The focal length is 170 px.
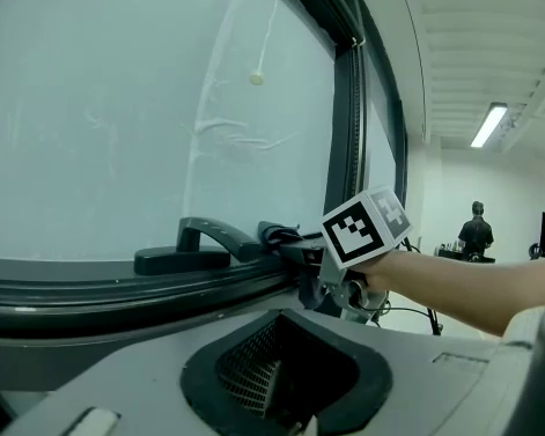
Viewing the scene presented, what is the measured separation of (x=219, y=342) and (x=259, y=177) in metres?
0.276

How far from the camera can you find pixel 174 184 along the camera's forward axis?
0.206m

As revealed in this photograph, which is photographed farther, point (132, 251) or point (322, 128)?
point (322, 128)

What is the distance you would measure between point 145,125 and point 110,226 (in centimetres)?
12.6

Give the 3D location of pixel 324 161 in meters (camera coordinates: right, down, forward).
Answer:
(0.145, -0.158, 0.462)

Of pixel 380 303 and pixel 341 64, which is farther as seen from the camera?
pixel 341 64

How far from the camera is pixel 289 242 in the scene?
0.291m

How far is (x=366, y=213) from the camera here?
6.31 inches

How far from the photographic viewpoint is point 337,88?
17.89 inches

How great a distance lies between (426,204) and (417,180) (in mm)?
354

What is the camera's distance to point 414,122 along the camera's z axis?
1.818 m

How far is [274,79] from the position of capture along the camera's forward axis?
0.970ft

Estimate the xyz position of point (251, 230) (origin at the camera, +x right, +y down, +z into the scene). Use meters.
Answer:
(-0.038, 0.023, 0.314)

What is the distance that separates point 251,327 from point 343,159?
1.575 ft

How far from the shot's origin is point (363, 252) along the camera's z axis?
164 mm

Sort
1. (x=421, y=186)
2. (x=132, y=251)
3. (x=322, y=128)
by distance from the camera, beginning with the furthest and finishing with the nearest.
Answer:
(x=421, y=186) → (x=322, y=128) → (x=132, y=251)

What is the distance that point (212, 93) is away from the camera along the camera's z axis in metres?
0.218
